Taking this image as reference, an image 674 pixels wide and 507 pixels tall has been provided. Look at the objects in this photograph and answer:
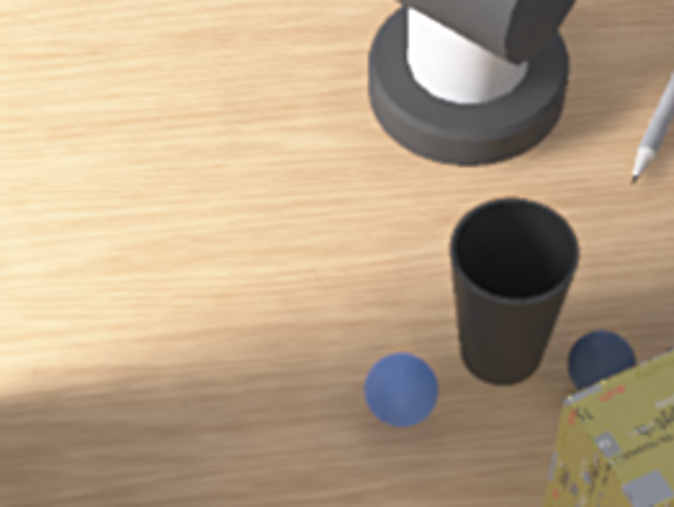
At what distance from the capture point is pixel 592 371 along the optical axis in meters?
0.944

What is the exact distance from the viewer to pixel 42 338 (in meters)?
1.001

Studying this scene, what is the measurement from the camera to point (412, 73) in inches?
42.05

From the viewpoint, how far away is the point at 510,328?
90.9cm
